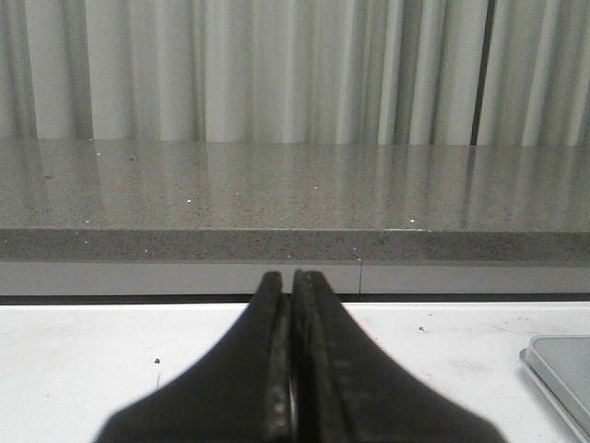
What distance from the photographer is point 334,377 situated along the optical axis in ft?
0.221

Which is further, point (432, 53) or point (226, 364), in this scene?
point (432, 53)

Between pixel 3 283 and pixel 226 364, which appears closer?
pixel 226 364

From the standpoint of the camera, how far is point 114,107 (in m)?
1.063

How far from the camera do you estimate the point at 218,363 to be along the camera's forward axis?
0.073 meters

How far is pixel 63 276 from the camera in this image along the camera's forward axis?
0.542m

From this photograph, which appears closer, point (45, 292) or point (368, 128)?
point (45, 292)

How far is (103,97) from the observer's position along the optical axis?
104.9cm

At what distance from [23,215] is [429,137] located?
868mm

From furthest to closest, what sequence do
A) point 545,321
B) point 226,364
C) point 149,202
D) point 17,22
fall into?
1. point 17,22
2. point 149,202
3. point 545,321
4. point 226,364

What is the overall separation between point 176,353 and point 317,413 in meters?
0.423

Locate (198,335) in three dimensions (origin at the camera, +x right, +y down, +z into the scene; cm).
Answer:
(-10.4, 14.4, 48.7)

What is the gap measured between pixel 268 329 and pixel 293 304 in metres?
0.026

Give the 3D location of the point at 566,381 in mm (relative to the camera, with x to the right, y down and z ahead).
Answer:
(218, 145, 366)

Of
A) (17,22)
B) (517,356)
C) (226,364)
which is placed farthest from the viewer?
(17,22)

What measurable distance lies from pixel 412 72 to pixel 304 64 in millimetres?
250

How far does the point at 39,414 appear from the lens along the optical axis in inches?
14.58

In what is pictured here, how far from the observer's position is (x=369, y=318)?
524mm

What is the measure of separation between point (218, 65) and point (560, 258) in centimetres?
78.6

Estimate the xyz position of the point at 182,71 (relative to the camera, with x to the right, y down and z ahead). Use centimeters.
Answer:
(-26.3, -29.9, 105.0)

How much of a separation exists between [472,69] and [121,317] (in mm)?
911

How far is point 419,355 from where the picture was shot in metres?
0.457

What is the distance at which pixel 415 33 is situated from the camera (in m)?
1.021
